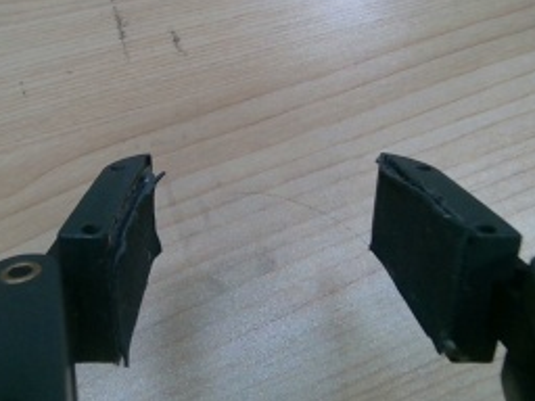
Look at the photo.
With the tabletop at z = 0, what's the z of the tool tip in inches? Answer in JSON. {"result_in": 1.1}
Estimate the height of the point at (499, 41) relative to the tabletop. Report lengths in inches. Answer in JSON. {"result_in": 0.0}
